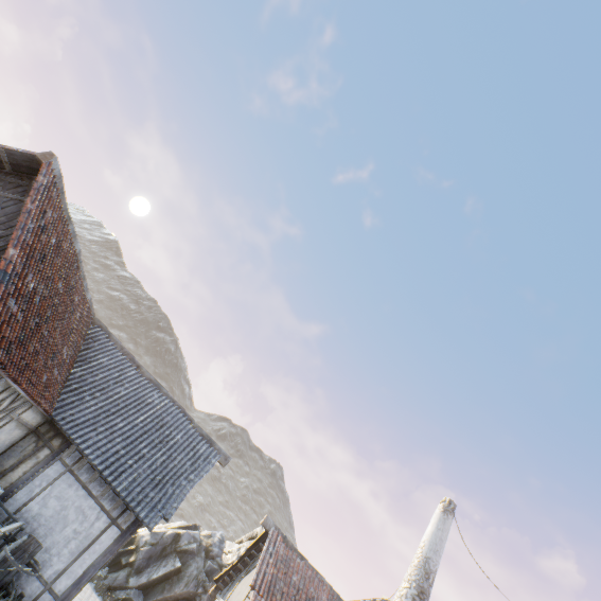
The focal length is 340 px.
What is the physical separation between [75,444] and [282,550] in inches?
324

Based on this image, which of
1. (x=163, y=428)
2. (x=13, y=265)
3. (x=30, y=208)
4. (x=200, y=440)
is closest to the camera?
(x=13, y=265)

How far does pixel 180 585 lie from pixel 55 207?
1783 centimetres

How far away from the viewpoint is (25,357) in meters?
7.04

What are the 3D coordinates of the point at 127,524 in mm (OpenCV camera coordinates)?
(-4946, 6372, 9585)

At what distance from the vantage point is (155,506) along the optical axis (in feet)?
31.4

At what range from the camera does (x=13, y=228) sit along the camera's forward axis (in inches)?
267

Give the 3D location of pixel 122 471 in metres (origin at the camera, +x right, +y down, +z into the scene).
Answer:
(-5.10, 4.87, 9.58)

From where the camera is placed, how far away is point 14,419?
8.21 meters

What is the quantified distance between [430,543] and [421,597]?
2007 mm

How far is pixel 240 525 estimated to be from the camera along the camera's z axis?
3044 inches

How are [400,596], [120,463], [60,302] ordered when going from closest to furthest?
[60,302], [120,463], [400,596]

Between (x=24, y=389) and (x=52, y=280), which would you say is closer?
(x=24, y=389)

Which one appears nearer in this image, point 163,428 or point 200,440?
point 163,428

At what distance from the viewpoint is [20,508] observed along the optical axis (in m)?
8.87

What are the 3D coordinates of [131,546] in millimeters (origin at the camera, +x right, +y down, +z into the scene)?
(-8879, 12889, 17644)

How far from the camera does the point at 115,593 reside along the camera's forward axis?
1529 centimetres

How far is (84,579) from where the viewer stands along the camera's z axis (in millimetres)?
8700

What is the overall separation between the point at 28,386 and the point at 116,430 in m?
3.72

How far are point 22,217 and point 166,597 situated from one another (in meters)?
18.0

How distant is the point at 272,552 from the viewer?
12.1 m

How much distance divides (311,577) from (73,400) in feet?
34.2

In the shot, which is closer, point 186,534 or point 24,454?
point 24,454
